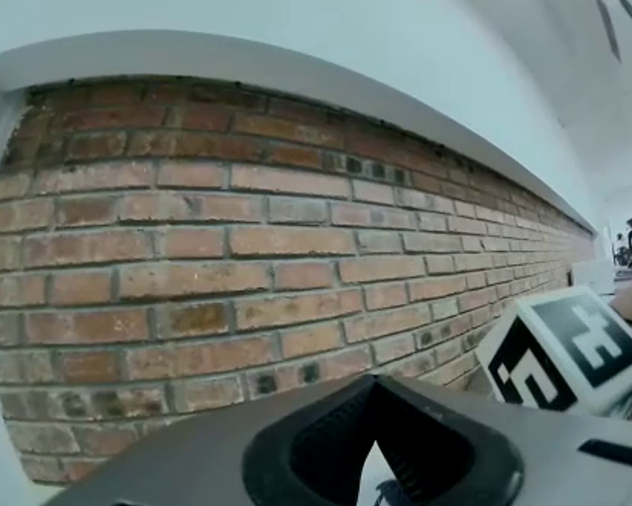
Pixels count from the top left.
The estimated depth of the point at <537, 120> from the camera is 0.904 m.
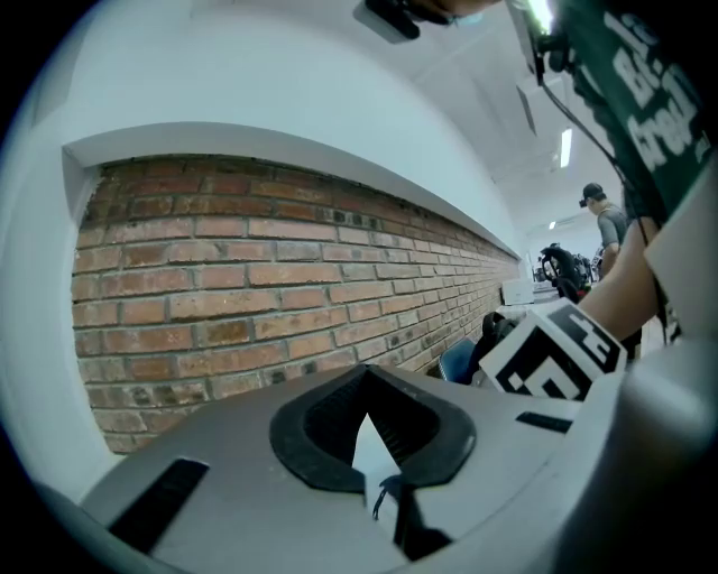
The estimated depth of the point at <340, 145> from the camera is 0.344 m.
